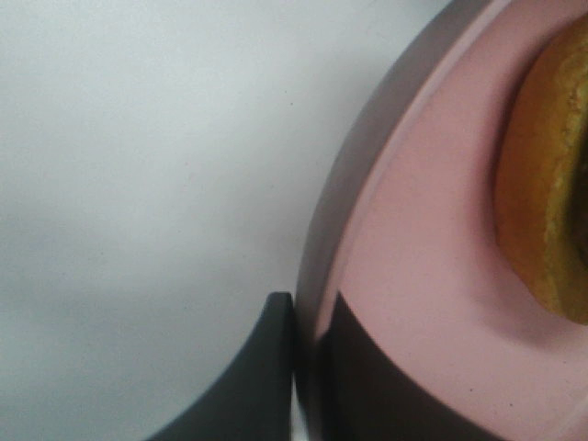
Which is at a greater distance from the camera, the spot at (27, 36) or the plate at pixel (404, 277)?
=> spot at (27, 36)
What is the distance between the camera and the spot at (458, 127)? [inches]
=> 4.6
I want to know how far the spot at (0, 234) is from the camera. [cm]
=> 16.6
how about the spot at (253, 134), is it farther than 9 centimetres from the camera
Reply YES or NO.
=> YES
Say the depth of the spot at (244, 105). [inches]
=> 7.9
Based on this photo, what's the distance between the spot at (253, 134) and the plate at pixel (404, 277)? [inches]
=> 4.2
